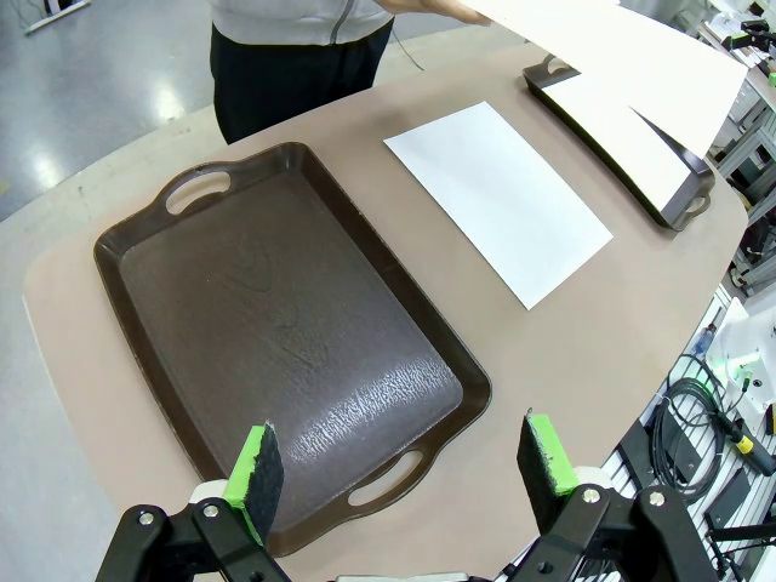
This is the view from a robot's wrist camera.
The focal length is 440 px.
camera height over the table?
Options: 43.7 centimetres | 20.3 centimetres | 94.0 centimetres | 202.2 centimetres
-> 43.7 centimetres
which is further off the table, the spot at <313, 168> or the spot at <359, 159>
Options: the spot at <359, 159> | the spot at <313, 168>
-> the spot at <313, 168>
